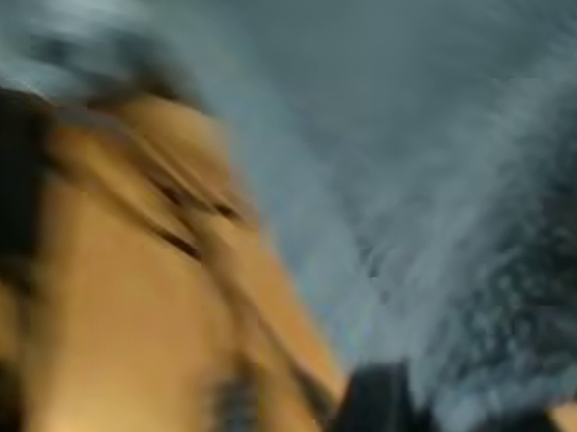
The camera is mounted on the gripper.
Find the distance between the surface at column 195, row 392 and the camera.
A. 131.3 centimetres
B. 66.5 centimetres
B. 66.5 centimetres
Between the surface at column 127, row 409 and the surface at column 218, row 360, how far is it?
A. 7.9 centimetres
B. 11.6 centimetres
A. 7.9 centimetres
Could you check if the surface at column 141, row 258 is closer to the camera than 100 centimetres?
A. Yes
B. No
A. Yes
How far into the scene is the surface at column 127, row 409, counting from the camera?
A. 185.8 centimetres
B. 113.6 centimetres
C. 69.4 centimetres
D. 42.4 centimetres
C. 69.4 centimetres
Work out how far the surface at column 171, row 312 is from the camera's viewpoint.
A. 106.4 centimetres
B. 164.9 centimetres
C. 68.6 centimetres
C. 68.6 centimetres
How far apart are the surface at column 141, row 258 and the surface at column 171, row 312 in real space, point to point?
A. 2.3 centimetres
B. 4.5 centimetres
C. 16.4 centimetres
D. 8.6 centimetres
B. 4.5 centimetres
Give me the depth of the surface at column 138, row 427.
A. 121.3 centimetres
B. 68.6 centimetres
B. 68.6 centimetres
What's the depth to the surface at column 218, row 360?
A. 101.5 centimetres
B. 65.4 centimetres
B. 65.4 centimetres
